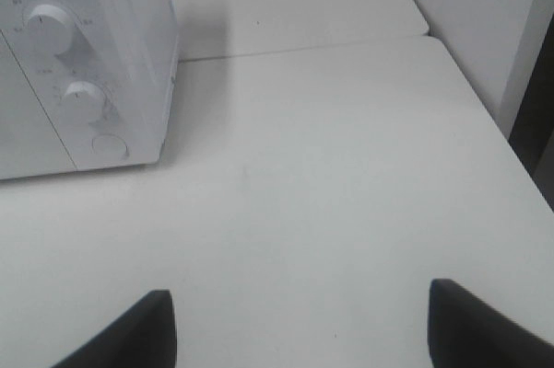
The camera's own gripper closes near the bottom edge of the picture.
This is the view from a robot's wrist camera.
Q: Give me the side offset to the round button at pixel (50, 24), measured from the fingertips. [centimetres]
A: left: 20.5
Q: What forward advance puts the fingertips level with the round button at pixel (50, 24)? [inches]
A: 12.9
